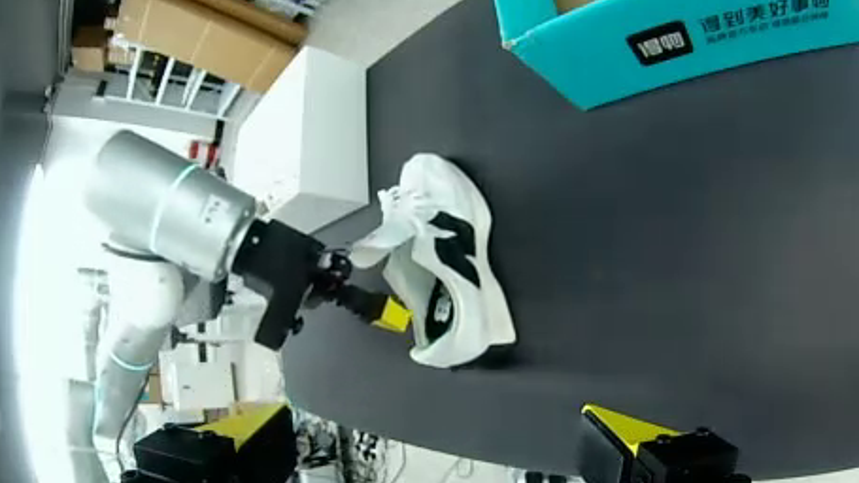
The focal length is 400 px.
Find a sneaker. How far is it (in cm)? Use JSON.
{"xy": [463, 280], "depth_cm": 44.1}
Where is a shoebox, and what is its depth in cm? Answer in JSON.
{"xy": [703, 23], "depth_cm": 23.5}
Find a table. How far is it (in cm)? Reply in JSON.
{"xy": [739, 242], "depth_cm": 29.5}
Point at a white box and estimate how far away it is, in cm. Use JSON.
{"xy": [297, 138], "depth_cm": 60.4}
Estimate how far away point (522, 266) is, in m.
0.467
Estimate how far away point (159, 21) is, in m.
2.278
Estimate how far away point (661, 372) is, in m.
0.342
